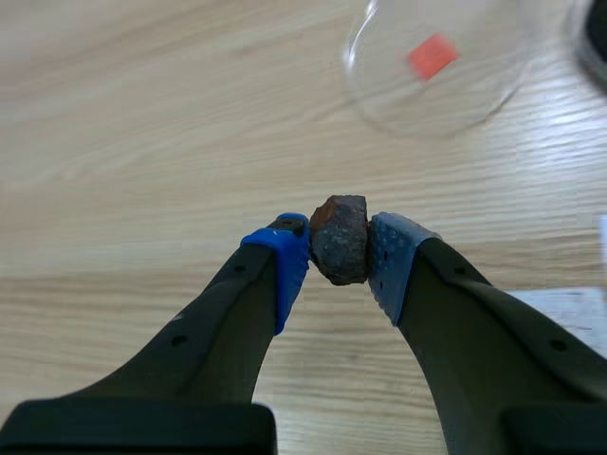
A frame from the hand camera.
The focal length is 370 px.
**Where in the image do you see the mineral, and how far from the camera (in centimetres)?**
(x=339, y=238), 13 centimetres

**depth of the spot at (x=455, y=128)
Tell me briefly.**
The depth of the spot at (x=455, y=128) is 18 centimetres.

